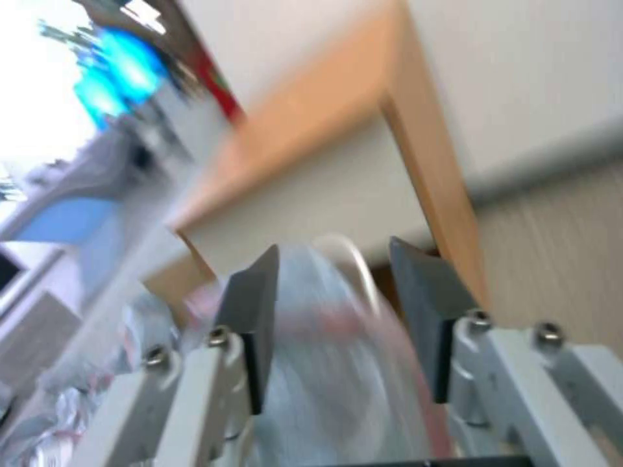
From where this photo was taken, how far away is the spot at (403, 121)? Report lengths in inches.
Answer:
13
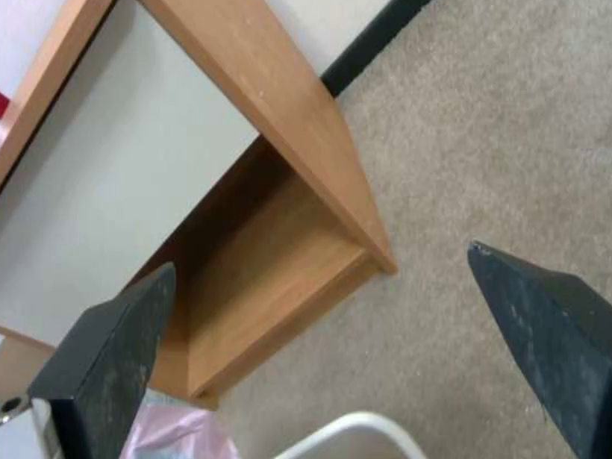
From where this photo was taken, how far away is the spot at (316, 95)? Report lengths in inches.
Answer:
23
